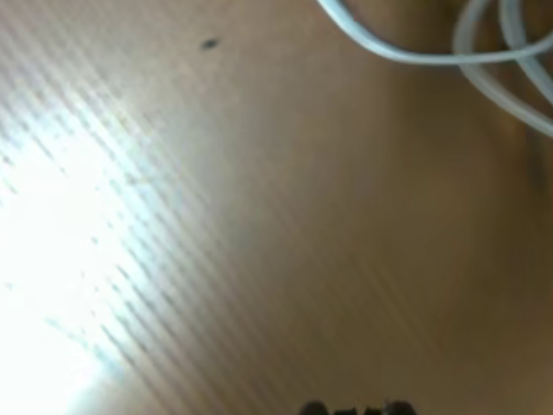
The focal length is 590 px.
The camera is separated from the point at (280, 153) by 21.7 centimetres.
In camera coordinates, the point at (496, 191) has a depth of 22.3 centimetres.
In this image, the depth of the point at (291, 126) is roughly 21.4 centimetres.
The distance between the lens and the point at (367, 87) is 21.0 centimetres.
Relative to the camera, the point at (288, 178) sits at a depth of 22.0 centimetres.
The point at (333, 130) lies at roughly 21.5 centimetres from the camera.
The real-world distance between the point at (496, 191) and the point at (291, 126) is approximately 8.5 centimetres.
The vector from the point at (367, 87) to the point at (288, 178) has a length of 4.4 centimetres.
